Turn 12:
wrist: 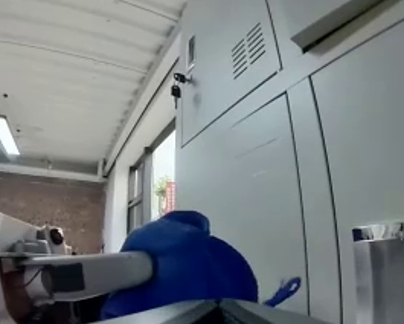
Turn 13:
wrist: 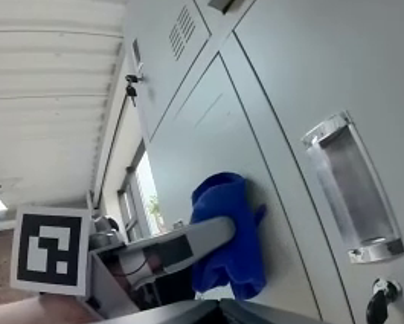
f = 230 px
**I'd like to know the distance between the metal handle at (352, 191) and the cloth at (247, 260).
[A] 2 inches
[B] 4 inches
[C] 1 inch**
B

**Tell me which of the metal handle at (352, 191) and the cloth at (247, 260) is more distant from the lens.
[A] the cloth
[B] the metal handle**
A

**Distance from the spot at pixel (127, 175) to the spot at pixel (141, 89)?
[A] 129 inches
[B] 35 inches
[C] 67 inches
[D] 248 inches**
A

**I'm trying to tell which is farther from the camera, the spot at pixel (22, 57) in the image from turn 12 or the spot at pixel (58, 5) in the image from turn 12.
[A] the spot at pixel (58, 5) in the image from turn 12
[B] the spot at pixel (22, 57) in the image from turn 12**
B

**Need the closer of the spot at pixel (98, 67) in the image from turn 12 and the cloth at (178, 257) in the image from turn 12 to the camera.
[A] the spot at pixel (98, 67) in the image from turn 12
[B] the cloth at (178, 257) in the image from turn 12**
B

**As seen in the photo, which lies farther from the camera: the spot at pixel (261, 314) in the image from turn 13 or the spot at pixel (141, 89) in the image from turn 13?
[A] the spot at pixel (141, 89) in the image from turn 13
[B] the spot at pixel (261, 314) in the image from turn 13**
A

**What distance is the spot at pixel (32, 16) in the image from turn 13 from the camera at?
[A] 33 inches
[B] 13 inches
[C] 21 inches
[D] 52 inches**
D

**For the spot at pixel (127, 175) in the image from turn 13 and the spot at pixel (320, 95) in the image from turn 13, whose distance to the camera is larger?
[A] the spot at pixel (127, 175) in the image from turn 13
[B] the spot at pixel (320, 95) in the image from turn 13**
A

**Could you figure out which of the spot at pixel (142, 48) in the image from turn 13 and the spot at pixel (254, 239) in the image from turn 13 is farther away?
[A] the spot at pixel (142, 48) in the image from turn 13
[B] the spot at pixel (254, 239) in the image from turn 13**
A

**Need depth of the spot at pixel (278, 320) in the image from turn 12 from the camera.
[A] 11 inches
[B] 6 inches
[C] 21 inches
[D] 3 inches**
D

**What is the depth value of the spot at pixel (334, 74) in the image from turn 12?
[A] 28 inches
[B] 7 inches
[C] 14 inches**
B

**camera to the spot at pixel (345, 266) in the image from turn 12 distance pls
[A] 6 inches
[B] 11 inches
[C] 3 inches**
A

